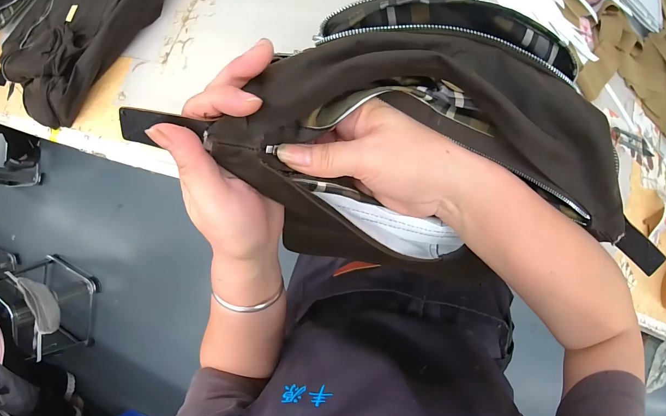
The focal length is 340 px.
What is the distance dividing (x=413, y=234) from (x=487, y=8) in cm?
17.7

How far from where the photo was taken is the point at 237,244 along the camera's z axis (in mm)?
191

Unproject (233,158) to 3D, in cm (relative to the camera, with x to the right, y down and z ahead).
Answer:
(-5.5, -2.8, 18.2)

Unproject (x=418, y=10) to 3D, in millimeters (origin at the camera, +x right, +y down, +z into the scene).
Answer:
(68, -145, 213)

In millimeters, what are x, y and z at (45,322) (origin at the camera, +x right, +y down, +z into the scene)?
(-1021, 405, 829)

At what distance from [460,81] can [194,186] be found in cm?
16.5

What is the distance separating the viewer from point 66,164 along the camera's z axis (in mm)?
1162

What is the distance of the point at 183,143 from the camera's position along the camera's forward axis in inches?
6.39

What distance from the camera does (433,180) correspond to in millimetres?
183

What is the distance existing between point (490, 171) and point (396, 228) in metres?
0.086

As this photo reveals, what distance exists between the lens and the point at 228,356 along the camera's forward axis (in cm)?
27.3

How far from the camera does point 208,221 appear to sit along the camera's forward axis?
181 mm

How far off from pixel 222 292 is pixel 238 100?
14.4cm

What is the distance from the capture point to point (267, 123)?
179mm

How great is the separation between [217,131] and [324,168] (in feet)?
0.210

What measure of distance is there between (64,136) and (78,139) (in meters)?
0.033

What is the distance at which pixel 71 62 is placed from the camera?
300mm

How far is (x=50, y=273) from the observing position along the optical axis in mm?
1163
